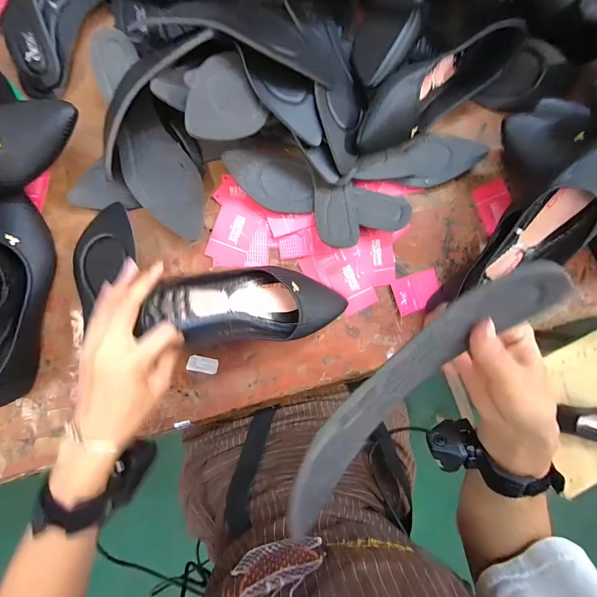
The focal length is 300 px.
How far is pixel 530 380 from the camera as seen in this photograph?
0.692 ft

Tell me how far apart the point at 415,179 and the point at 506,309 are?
0.313 m

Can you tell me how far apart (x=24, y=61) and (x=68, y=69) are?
0.144 ft

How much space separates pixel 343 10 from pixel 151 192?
0.361 metres

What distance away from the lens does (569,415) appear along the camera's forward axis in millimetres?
612

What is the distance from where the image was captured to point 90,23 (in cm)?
37.6

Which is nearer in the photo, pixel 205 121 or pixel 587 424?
pixel 205 121

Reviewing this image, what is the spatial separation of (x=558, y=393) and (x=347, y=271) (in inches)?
25.53

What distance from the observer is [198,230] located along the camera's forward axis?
1.324 ft

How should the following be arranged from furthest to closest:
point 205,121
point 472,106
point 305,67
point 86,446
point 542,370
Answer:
point 472,106
point 305,67
point 205,121
point 86,446
point 542,370

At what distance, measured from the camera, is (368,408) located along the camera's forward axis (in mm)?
209

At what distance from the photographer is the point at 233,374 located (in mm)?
414

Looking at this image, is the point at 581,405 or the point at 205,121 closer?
the point at 205,121

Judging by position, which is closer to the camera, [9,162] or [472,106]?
[9,162]

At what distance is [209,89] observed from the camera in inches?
12.88

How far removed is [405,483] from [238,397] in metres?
0.265

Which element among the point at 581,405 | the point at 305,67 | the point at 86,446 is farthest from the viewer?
the point at 581,405

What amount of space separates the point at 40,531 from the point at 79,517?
0.026 m

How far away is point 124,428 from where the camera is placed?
0.268 m

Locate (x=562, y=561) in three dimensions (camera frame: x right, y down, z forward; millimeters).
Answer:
(225, 224, 257)

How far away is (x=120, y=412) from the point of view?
263mm

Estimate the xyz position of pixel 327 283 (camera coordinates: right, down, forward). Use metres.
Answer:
(0.041, -0.021, 0.431)

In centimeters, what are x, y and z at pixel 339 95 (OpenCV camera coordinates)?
(5.1, -25.3, 37.6)
